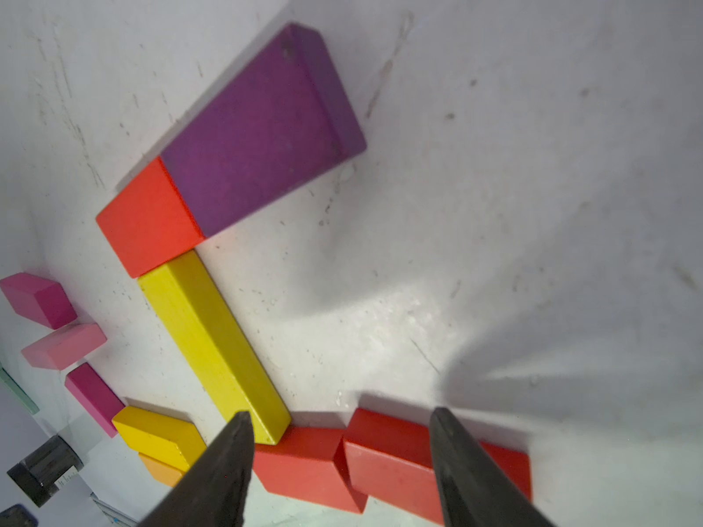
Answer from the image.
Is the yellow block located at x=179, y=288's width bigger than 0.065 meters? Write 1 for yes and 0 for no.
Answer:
0
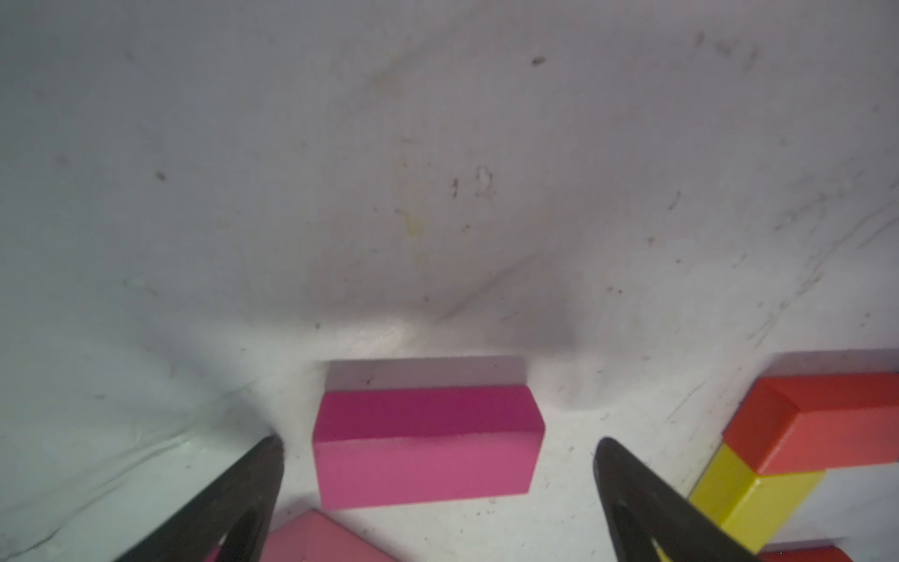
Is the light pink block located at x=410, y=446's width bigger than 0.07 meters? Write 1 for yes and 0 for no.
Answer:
0
